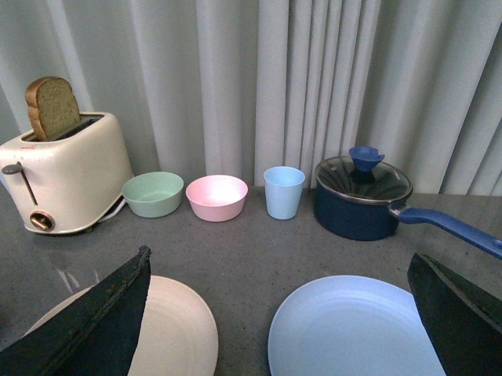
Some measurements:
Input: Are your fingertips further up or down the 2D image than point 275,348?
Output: Up.
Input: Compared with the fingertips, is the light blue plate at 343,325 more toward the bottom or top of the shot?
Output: Bottom.
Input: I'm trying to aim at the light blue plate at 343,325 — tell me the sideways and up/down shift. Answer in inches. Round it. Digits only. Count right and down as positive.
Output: (+4, +11)
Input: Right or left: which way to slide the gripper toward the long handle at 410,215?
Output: right
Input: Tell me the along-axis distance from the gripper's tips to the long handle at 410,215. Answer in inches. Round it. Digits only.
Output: 13
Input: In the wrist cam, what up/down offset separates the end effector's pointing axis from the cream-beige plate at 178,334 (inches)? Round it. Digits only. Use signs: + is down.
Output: +10
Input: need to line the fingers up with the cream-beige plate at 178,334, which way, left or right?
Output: left
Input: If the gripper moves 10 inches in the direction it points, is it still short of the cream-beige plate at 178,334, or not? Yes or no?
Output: No.
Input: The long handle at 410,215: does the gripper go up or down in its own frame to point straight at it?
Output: down
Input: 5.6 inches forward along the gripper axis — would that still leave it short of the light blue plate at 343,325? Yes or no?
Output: Yes.
